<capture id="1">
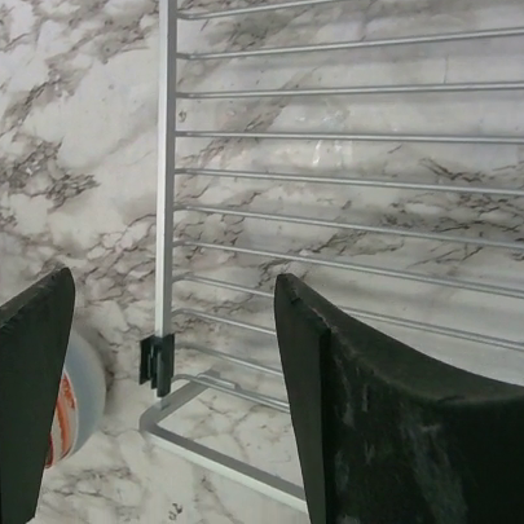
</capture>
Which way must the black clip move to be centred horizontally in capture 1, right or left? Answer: right
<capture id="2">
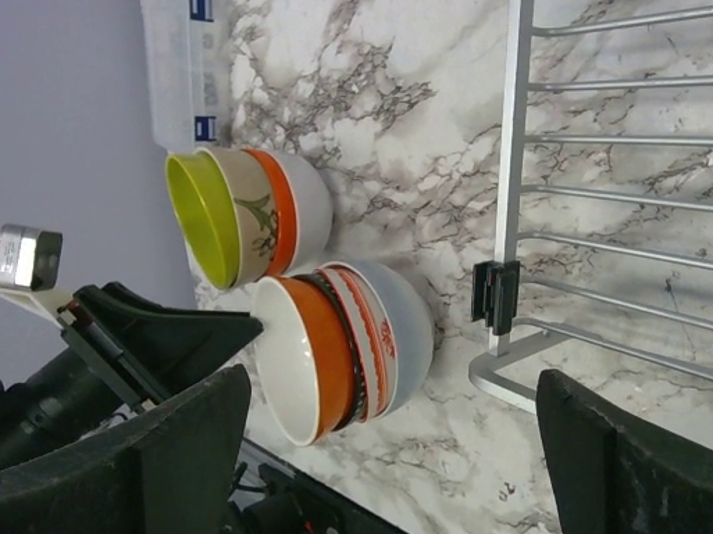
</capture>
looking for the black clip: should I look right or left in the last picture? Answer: right
